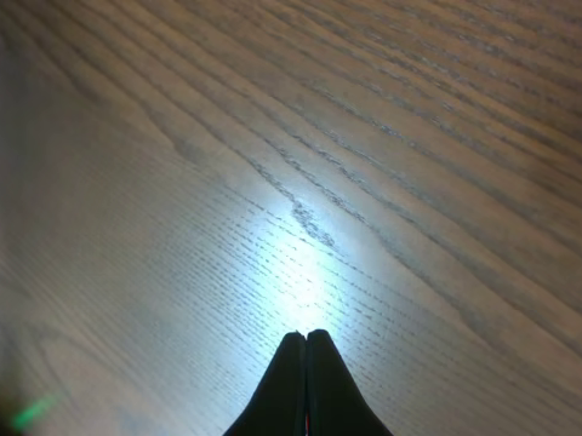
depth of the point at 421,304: 7 in.
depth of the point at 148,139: 9 in.
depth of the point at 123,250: 10 in.
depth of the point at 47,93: 10 in.
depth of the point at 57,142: 11 in.
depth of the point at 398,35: 6 in.
